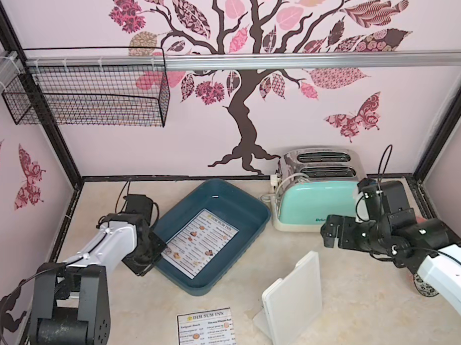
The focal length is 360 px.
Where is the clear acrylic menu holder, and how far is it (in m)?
(291, 304), 0.755 m
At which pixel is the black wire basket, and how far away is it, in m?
(85, 88), 0.967 m
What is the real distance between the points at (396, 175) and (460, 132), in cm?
24.2
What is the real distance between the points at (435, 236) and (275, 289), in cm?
32.2
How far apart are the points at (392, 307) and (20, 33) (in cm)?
116.8
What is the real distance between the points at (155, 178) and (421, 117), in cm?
89.1
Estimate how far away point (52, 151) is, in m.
1.129
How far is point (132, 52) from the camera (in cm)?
93.7
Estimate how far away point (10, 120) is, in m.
0.864
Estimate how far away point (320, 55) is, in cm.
95.9
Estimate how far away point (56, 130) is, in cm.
108.8
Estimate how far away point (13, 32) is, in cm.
87.2
